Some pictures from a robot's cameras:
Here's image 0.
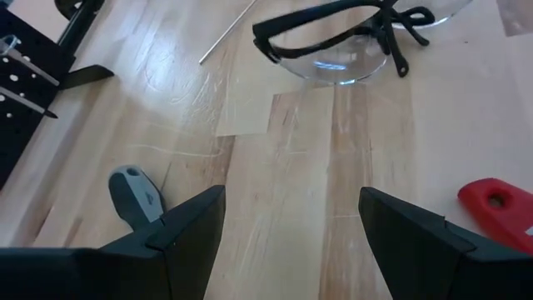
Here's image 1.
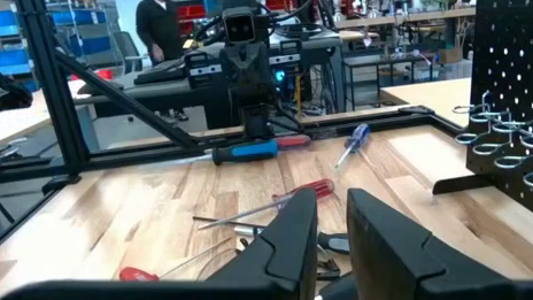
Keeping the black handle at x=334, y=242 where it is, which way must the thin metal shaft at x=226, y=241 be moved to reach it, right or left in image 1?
Right
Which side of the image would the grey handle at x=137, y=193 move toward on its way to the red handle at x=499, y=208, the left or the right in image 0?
Right
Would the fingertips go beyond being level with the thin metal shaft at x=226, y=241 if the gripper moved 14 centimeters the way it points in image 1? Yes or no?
No
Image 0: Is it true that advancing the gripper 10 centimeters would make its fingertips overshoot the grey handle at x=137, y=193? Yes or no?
Yes
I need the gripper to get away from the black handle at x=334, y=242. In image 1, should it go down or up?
Up
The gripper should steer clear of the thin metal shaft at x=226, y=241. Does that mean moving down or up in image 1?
Up
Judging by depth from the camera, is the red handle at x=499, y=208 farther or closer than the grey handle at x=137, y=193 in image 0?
Closer
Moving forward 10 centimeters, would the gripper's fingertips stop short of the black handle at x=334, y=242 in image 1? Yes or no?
Yes
